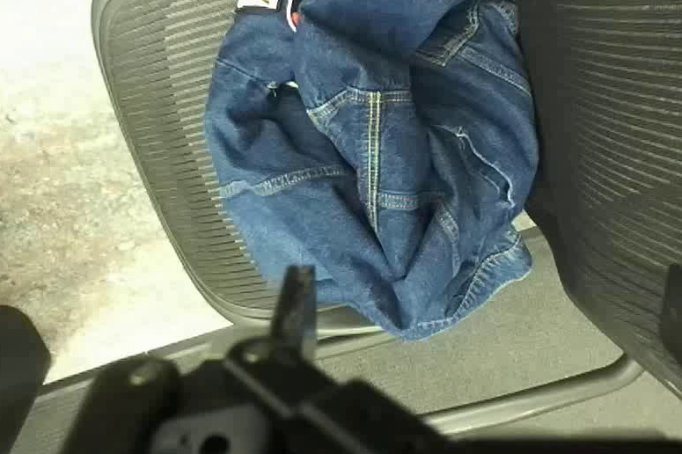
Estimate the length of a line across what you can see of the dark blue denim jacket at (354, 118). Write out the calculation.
Real size ~ 33.1 cm
Edge pixels: (208, 143), (528, 89)
Apparent size = sqrt((528 - 208)**2 + (143 - 89)**2) = 325 px
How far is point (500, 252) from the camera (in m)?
0.778
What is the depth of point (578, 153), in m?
0.603
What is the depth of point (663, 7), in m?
0.426
